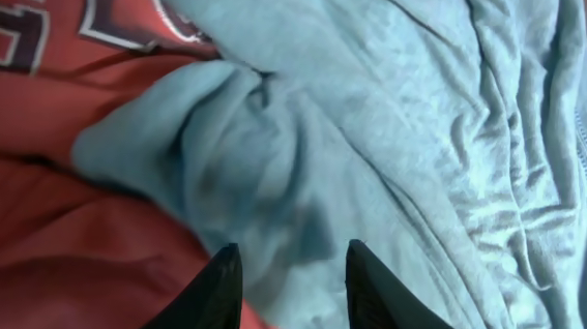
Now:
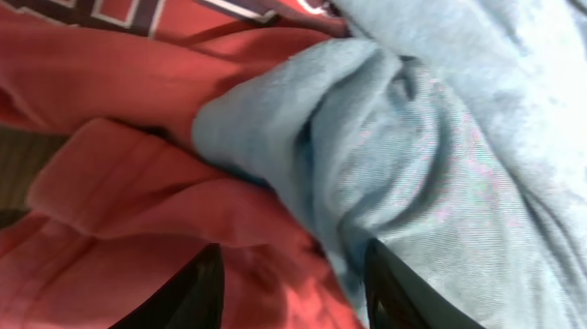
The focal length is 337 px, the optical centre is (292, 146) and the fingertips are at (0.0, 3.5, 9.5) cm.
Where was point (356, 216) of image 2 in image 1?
[228, 210]
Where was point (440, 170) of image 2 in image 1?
[299, 163]
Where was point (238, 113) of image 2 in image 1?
[113, 134]
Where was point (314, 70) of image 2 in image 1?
[176, 91]
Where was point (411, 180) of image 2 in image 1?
[274, 174]
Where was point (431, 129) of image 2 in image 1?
[287, 131]
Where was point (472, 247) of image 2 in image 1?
[336, 225]
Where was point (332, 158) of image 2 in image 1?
[199, 163]
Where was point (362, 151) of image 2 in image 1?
[228, 155]
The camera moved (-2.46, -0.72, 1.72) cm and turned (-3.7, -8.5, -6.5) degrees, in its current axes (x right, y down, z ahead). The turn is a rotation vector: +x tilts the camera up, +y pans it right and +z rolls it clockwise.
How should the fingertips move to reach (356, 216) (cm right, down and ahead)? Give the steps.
Same point in image 1: (228, 210)
Lens distortion: small
With the camera's turn undone = (228, 210) rotated by (3.7, 8.5, 6.5) degrees = (274, 182)
Parallax in x = 274 - 356 = -82 px
Pixels from centre = 274 - 292 = -18 px
Depth = (focal length × move right - pixels from centre × move ahead) / parallax = (337 × (-2.46) - (-18) × 1.72) / (-82) = (-829.02 - (-30.96)) / (-82) = -798.06 / (-82) = 9.7 cm
Right of the camera = (x - centre x) × depth / focal length = (356 - 292) × 9.7 / 337 = 1.8 cm
Down from the camera = (y - centre y) × depth / focal length = (216 - 146) × 9.7 / 337 = 2.0 cm
From the fingertips = (right, down, depth) - fingertips = (1.8, 2.0, 9.7) - (0.0, 3.5, 9.5) = (1.8, -1.5, 0.2) cm
Would closing now pinch that exact spot? maybe
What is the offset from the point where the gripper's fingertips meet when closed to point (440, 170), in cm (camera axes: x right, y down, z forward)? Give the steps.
Same point in image 1: (299, 163)
Lens distortion: small
With the camera's turn undone = (299, 163) rotated by (3.7, 8.5, 6.5) degrees = (349, 145)
Parallax in x = 349 - 440 = -91 px
Pixels from centre = 349 - 292 = 57 px
Depth = (focal length × move right - pixels from centre × move ahead) / parallax = (337 × (-2.46) - 57 × 1.72) / (-91) = (-829.02 - 98.04) / (-91) = -927.06 / (-91) = 10.2 cm
Right of the camera = (x - centre x) × depth / focal length = (440 - 292) × 10.2 / 337 = 4.5 cm
Down from the camera = (y - centre y) × depth / focal length = (170 - 146) × 10.2 / 337 = 0.7 cm
From the fingertips = (right, down, depth) - fingertips = (4.5, 0.7, 10.2) - (0.0, 3.5, 9.5) = (4.5, -2.8, 0.7) cm
Would closing now pinch that exact spot? no
